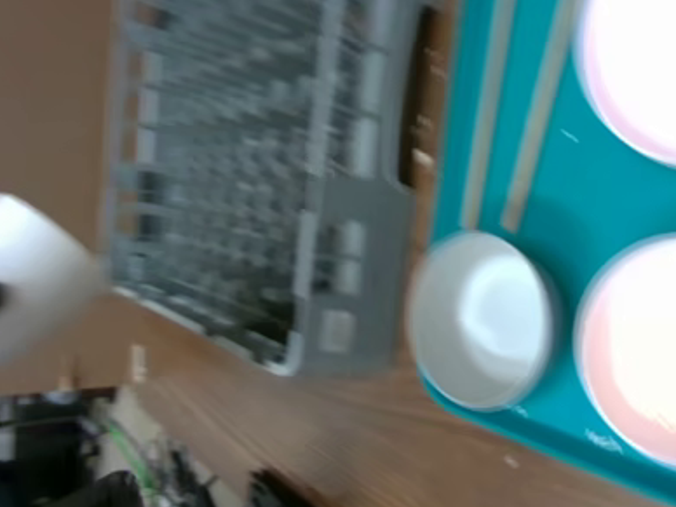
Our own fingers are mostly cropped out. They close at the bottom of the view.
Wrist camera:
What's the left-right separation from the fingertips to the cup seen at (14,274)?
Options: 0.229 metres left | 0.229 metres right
0.229 metres left
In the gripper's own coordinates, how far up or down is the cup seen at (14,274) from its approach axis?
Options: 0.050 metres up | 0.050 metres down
0.050 metres down
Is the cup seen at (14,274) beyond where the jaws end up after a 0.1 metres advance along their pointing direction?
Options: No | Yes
Yes
